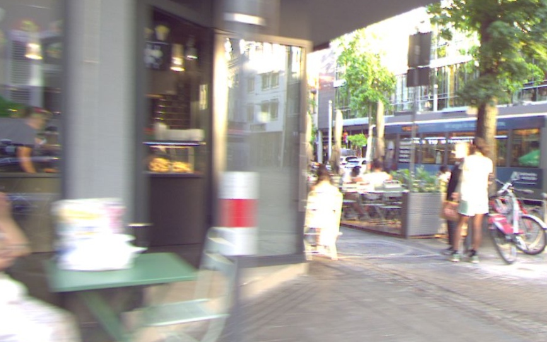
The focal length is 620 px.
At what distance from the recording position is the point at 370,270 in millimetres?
7349

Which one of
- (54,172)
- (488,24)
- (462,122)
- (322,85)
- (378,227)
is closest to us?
(54,172)

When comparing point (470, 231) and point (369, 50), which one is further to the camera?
point (369, 50)

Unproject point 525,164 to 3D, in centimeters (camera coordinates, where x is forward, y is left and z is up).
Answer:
(1949, -829, 21)

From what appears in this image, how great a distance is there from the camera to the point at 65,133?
13.1 feet

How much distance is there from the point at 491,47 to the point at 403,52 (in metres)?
1.93

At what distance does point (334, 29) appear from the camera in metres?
11.0

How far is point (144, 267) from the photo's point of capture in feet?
26.7

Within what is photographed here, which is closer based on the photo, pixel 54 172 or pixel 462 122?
pixel 54 172

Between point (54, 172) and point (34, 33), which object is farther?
point (34, 33)

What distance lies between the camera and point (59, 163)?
13.1ft

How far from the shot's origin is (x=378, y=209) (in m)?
12.0

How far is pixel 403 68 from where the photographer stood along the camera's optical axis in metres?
11.0

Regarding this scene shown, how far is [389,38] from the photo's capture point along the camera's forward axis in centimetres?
4312

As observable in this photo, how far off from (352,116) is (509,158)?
33.2 m

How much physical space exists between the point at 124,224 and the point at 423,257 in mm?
5072

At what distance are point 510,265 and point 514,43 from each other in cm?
402

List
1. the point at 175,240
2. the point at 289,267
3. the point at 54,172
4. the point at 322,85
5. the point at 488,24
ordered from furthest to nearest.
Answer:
the point at 322,85 > the point at 488,24 > the point at 175,240 > the point at 289,267 > the point at 54,172

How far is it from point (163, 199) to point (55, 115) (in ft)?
14.4

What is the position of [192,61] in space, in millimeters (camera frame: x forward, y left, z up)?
(10766, 1313, 1760)

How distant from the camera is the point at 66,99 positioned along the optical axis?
13.1 feet

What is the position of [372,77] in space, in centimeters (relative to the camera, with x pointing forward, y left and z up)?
(4477, -730, 658)

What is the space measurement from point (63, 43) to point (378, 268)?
4631mm
